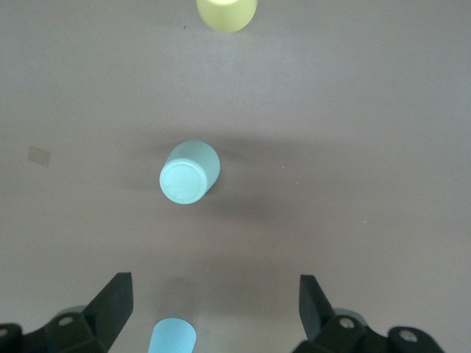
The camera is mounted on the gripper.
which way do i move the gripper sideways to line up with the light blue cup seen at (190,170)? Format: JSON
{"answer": "left"}
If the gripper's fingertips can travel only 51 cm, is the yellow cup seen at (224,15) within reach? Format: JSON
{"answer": true}
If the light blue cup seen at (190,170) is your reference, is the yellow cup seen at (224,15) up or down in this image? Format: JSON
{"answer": "up"}
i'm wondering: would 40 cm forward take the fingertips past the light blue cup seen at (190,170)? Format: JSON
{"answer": true}
